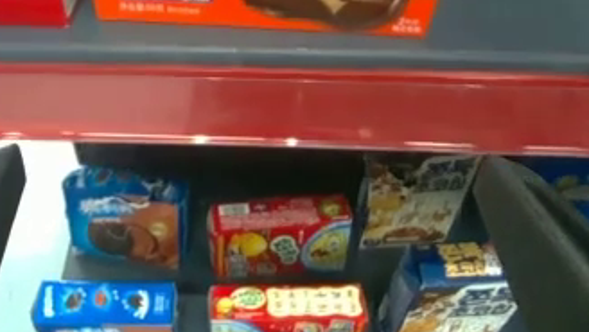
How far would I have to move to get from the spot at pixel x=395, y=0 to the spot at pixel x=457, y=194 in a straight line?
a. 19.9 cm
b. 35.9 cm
b
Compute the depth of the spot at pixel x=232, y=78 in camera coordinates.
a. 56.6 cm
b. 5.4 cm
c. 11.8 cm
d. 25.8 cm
d
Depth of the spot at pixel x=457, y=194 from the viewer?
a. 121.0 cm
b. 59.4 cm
b
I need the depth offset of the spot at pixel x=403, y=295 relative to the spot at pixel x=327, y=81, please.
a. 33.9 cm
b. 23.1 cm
b
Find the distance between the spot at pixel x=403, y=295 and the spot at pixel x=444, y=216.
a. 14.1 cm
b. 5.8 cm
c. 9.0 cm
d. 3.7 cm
a
